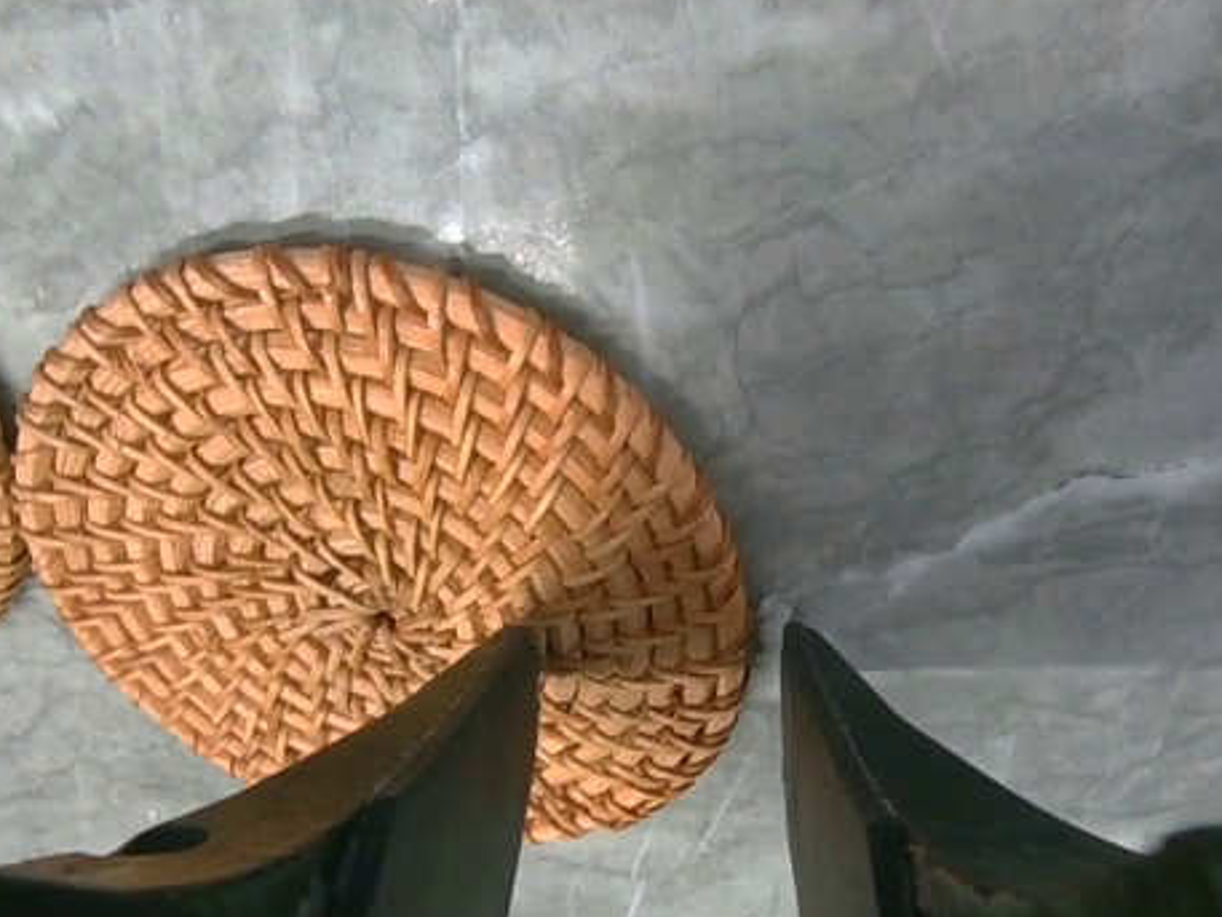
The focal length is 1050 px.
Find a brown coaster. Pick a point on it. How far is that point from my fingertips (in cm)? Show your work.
Where the fingertips would meet: pixel (656, 647), depth ≈ 14.9 cm
Brown coaster: pixel (308, 469), depth ≈ 13.8 cm
Ahead = object depth - fingertip depth = 13.8 - 14.9 = -1.1 cm
Right of the fingertips ≈ -4.5 cm
Down from the fingertips ≈ -2.5 cm
Distance = √(ahead² + right² + down²) = √((-1.1)² + (-4.5)² + (-2.5)²) = 5.3 cm
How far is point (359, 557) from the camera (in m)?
0.15
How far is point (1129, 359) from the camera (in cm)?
11.8
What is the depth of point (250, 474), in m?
0.14
